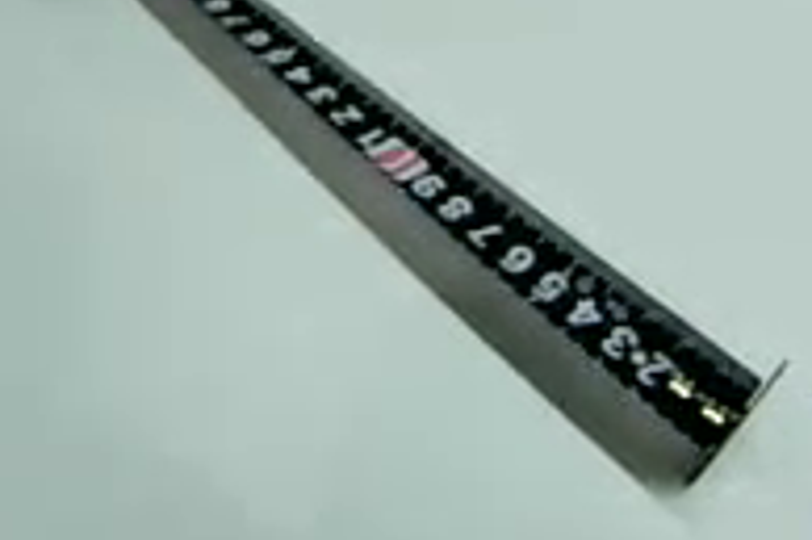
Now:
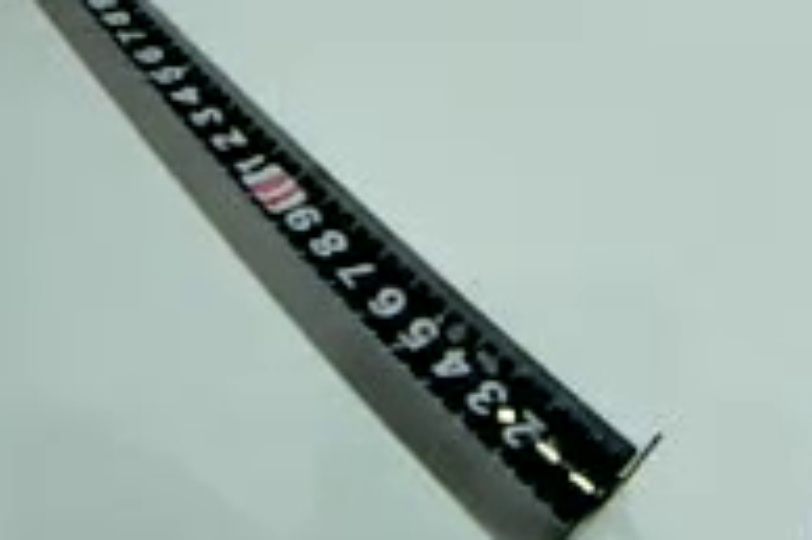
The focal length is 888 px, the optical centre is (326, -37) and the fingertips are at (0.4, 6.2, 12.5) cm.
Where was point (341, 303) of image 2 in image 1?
[473, 262]
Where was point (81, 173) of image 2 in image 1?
[195, 154]
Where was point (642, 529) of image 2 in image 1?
[767, 458]
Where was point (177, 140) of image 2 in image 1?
[294, 118]
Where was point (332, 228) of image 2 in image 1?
[457, 193]
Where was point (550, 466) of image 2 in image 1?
[682, 402]
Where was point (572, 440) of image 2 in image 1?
[702, 376]
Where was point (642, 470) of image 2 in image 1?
[769, 398]
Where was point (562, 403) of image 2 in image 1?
[690, 343]
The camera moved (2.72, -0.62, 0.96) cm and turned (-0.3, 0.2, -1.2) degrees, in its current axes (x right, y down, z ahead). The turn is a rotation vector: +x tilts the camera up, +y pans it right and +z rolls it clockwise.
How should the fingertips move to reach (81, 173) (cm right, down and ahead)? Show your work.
Same point in image 1: (195, 154)
Lens distortion: too large to triangulate
Estimated depth: about 21.6 cm
Right of the camera: about -6.3 cm
Down from the camera: about 5.4 cm
From the fingertips = (right, down, depth) - fingertips = (-6.3, 5.4, 21.6) - (0.4, 6.2, 12.5) = (-6.7, -0.8, 9.1) cm
If I closed now, would that point be between the fingertips? no
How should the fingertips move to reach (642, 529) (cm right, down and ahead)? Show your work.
Same point in image 1: (767, 458)
Lens distortion: too large to triangulate
Estimated depth: about 14.0 cm
Right of the camera: about 6.2 cm
Down from the camera: about 11.1 cm
From the fingertips = (right, down, depth) - fingertips = (6.2, 11.1, 14.0) - (0.4, 6.2, 12.5) = (5.8, 4.9, 1.5) cm
If I closed now, would that point be between the fingertips? no
